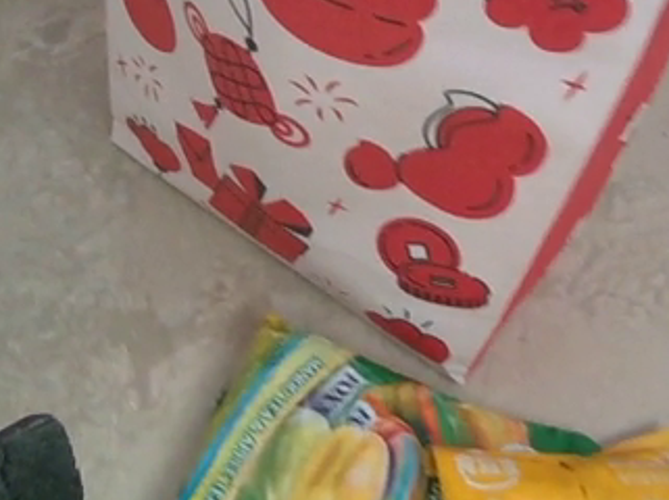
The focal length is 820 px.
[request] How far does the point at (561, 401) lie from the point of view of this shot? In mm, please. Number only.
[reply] 373
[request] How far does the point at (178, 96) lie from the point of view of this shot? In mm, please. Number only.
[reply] 338
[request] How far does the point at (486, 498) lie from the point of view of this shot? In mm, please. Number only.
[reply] 294
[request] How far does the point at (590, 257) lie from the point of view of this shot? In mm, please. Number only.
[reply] 423
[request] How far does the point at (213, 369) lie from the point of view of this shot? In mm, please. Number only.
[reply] 358
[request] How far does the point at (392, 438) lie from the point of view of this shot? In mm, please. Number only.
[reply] 319
